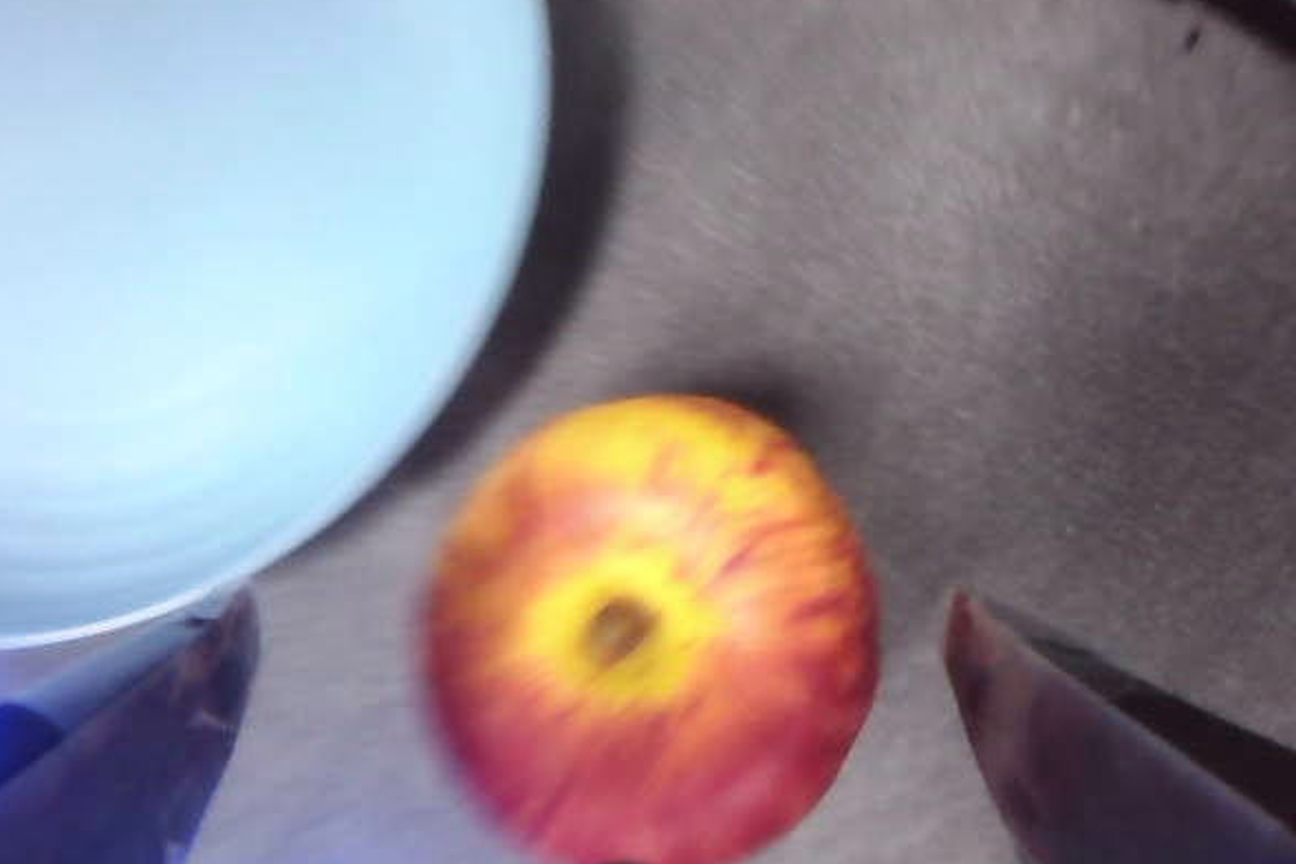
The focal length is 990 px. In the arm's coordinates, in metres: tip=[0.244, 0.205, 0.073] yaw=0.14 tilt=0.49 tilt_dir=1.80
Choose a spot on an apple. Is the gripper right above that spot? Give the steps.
Apple: at (651, 655)
Where the gripper would land: (607, 612)
Offset right in the image ≈ 0.006 m
Offset up in the image ≈ -0.006 m
Image right, in the arm's axes = (cos(yaw), sin(yaw)) = (cos(0.14), sin(0.14)) = (0.990, 0.140)
Image up, in the arm's axes = (-sin(yaw), cos(yaw)) = (-0.140, 0.990)
Move = offset right × image right + offset up × image up = 0.006 × (0.990, 0.140) + (-0.006) × (-0.140, 0.990) = (0.007, -0.005) m
Goal = tip + move = (0.244, 0.205) + (0.007, -0.005) = (0.251, 0.200) m
Length of the move = √(0.007² + (-0.005)²) = 0.009 m
Lined up (within 0.02 m)? 0.009 < 0.02, so yes
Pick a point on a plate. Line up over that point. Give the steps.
Plate: at (217, 144)
Where the gripper would land: (607, 612)
Offset right in the image ≈ -0.082 m
Offset up in the image ≈ 0.089 m
Image right, in the arm's axes = (cos(yaw), sin(yaw)) = (cos(0.14), sin(0.14)) = (0.990, 0.140)
Image up, in the arm's axes = (-sin(yaw), cos(yaw)) = (-0.140, 0.990)
Move = offset right × image right + offset up × image up = -0.082 × (0.990, 0.140) + 0.089 × (-0.140, 0.990) = (-0.094, 0.077) m
Goal = tip + move = (0.244, 0.205) + (-0.094, 0.077) = (0.150, 0.282) m
Length of the move = √((-0.094)² + 0.077²) = 0.122 m
Lined up to begin with (within 0.02 m)? 0.122 ≥ 0.02, so no
